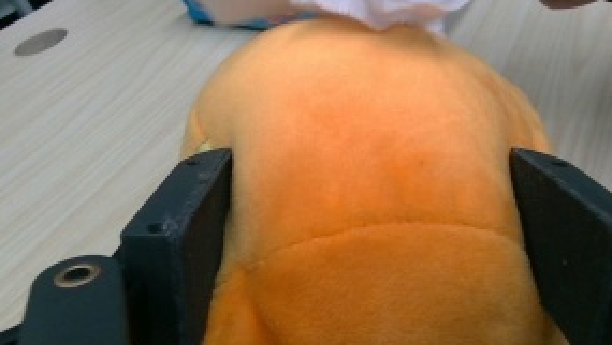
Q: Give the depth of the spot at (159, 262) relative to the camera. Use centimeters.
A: About 6.6 cm.
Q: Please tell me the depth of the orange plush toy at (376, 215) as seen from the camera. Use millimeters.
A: 77 mm.
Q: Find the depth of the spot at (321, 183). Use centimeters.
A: The depth is 8.0 cm.
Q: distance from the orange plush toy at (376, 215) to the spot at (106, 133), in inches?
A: That's roughly 10.8 in.
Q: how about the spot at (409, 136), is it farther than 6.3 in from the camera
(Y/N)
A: N.
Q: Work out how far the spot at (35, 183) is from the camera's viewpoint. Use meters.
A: It's about 0.287 m away.
